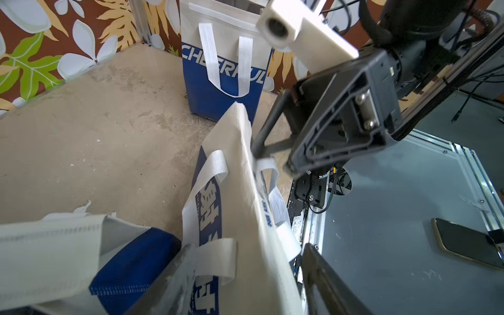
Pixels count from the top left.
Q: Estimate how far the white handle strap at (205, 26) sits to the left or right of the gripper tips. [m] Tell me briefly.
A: Roughly 0.084 m left.
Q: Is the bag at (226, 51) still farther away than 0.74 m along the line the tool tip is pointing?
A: no
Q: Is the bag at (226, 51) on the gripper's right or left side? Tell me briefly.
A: Going by the photo, left.
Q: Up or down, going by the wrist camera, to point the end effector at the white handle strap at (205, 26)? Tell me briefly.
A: Up, toward the white handle strap at (205, 26).
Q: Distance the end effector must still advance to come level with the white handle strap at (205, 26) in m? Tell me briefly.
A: It's 0.337 m.
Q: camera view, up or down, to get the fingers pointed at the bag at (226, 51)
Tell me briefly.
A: Should be up.
